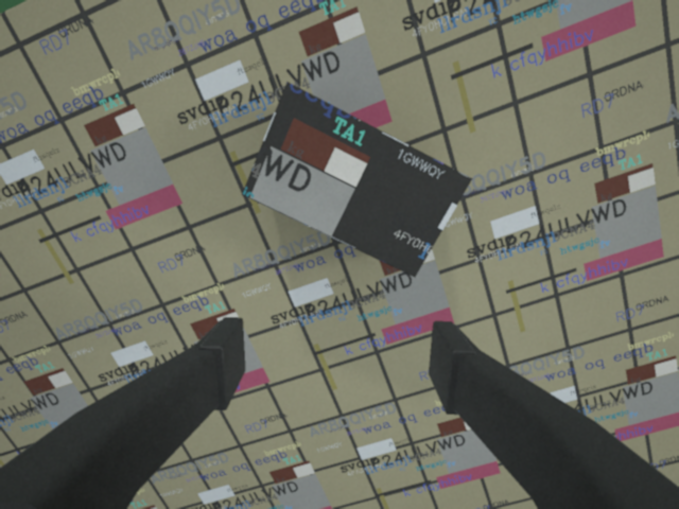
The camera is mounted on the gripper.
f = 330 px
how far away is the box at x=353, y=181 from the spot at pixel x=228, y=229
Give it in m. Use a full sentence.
As the crow flies, the spot at pixel x=228, y=229 to the box at x=353, y=181 is 0.128 m.
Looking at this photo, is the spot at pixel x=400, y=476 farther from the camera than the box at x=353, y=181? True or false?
True.
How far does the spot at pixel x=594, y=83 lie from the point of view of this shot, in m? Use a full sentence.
The depth at the spot at pixel x=594, y=83 is 0.235 m.
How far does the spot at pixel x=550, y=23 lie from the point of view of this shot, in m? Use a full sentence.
As far as I can tell, the spot at pixel x=550, y=23 is 0.226 m from the camera.
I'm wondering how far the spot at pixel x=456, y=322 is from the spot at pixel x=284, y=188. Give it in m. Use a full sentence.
A string stretched from the spot at pixel x=284, y=188 to the spot at pixel x=456, y=322 would measure 0.190 m.
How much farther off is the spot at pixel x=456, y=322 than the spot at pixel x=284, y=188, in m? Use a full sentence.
The additional distance from the camera to the spot at pixel x=456, y=322, beyond the spot at pixel x=284, y=188, is 0.097 m.
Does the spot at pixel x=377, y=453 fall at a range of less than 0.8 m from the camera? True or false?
True.
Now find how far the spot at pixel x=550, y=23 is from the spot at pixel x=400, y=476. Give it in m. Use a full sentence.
Going straight from the spot at pixel x=400, y=476 to the spot at pixel x=550, y=23 covers 0.402 m.
